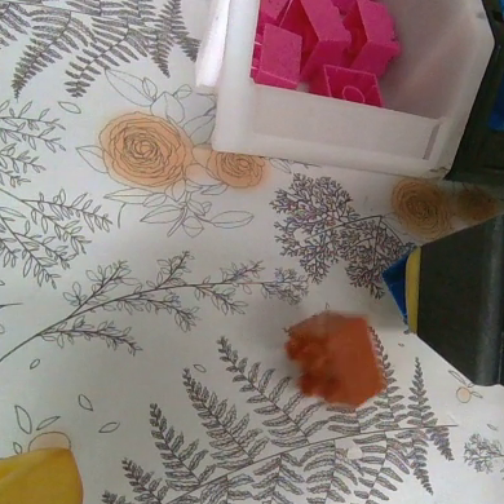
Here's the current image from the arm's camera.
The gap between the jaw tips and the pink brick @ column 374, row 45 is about twenty-four centimetres.
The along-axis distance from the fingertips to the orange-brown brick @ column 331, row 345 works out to ten centimetres.
